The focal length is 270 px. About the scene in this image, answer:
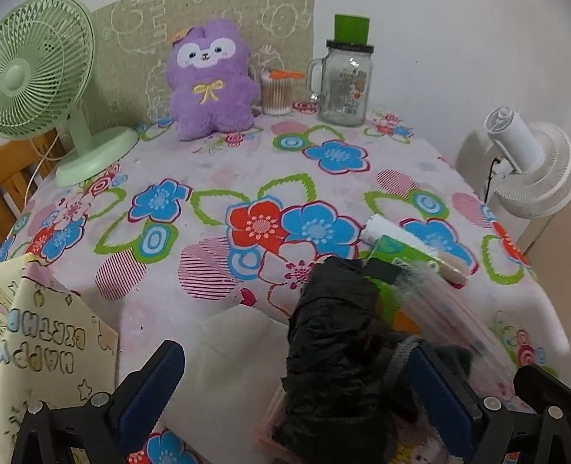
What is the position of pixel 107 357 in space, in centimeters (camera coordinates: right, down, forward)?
(-12.0, 7.8, 13.4)

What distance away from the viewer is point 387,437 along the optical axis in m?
0.081

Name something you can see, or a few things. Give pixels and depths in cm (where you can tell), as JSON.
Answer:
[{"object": "pale birthday-print bag", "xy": [31, 332]}, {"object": "green desk fan", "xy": [31, 89]}, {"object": "purple plush toy", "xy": [209, 80], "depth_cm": 33.4}, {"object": "flowered tablecloth", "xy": [249, 171], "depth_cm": 30.3}, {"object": "glass jar", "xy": [344, 80]}, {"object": "white folded sheet", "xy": [231, 380], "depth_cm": 12.4}]

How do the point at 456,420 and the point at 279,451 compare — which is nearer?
the point at 456,420

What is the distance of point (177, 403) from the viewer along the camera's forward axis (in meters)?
0.114

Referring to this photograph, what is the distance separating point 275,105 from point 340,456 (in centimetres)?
46.5

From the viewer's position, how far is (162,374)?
82mm

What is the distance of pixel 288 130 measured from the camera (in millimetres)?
385

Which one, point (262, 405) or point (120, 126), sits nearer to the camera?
point (262, 405)

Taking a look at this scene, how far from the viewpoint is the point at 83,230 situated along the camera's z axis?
0.246 metres

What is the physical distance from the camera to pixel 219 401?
114 millimetres

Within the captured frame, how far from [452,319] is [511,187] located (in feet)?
1.950

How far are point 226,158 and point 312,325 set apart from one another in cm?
26.7

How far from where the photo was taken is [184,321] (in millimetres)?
171

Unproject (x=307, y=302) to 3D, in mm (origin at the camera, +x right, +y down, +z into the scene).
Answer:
(10, 34, 125)

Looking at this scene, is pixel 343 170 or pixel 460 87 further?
pixel 460 87

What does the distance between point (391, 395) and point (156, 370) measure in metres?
0.099

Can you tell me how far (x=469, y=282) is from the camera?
190 millimetres
